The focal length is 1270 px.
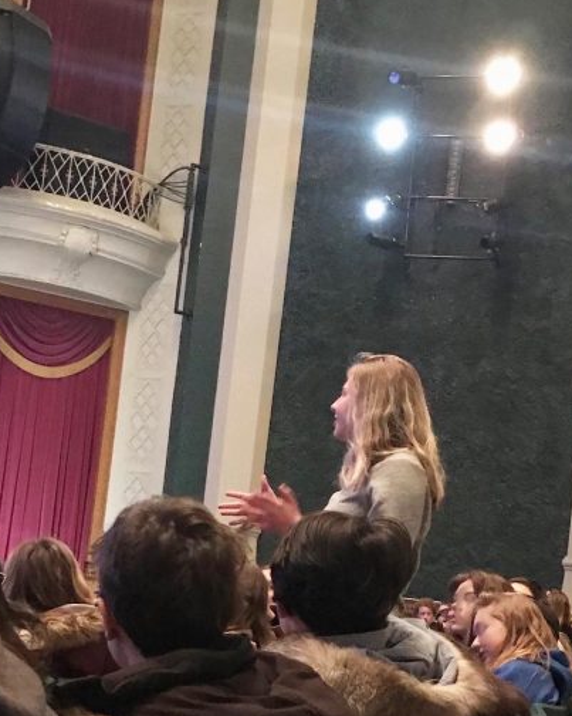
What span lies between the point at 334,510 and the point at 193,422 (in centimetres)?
710

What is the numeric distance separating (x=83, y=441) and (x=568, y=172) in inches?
158

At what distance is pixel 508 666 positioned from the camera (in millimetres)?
3414

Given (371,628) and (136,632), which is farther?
(371,628)

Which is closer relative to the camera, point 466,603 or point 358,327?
point 466,603

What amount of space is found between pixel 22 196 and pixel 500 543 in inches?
162

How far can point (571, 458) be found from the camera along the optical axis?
905cm

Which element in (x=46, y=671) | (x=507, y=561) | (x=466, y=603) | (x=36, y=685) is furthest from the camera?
(x=507, y=561)

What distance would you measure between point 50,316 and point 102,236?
2.53ft

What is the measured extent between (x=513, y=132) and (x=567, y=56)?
2.49 ft

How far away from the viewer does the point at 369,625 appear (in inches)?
83.8

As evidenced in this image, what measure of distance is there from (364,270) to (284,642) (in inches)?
308

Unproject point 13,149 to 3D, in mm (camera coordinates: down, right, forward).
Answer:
(-1152, -1525, 7214)

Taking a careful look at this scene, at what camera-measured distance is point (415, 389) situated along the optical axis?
2.86 m

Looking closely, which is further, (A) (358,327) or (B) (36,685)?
(A) (358,327)

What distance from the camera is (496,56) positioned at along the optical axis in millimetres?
9664

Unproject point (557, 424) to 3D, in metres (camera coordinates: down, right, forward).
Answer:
(0.48, 1.93, 9.12)

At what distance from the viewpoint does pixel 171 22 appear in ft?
32.6

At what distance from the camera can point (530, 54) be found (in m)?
9.63

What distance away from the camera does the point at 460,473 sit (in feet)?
30.4

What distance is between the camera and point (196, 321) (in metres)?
9.34

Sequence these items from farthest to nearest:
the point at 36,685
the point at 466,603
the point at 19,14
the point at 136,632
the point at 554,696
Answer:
the point at 19,14
the point at 466,603
the point at 554,696
the point at 136,632
the point at 36,685

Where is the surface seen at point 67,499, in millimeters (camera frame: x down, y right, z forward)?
(1044, -1619, 9290)
